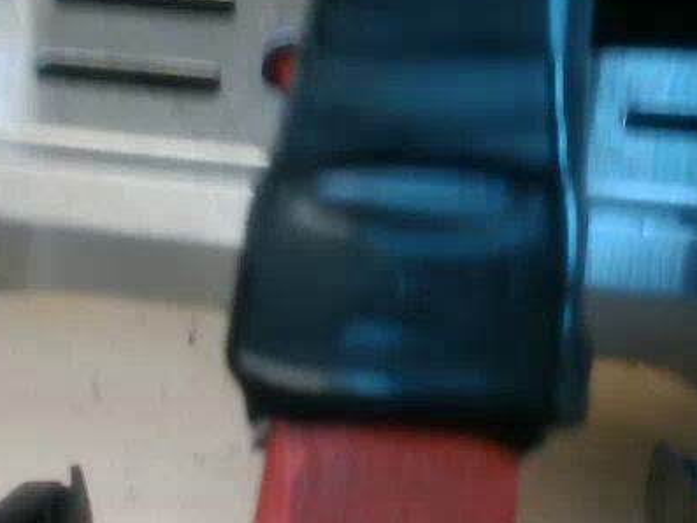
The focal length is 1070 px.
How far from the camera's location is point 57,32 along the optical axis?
211mm

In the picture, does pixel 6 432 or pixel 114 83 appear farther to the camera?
pixel 6 432

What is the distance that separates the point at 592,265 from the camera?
7.23 inches

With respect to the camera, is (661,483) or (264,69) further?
(264,69)

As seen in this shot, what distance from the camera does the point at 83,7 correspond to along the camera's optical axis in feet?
0.69

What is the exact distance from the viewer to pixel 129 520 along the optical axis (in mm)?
236

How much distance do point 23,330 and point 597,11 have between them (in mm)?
148

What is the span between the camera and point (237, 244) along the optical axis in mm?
197

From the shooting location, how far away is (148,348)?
24.8 centimetres

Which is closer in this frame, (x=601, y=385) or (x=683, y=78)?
(x=683, y=78)

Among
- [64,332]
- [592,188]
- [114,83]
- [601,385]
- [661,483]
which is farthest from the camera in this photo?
[64,332]

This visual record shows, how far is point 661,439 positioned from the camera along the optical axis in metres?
0.22

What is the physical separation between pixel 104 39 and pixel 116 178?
2.8 cm

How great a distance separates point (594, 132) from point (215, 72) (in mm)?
70

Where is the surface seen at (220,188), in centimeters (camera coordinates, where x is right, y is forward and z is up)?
(-2.3, 19.7, 1.3)

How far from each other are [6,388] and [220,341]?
0.05 meters

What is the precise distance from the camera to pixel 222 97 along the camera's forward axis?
0.661 ft

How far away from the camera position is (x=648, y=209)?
0.18 m

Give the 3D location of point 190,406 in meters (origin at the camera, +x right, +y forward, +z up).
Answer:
(-0.036, 0.242, -0.033)

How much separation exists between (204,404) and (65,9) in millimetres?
89

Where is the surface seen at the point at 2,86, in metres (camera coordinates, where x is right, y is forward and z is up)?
(-0.066, 0.210, 0.033)

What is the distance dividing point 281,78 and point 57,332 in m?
0.09

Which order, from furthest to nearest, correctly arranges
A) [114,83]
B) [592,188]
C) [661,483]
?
[114,83] → [592,188] → [661,483]
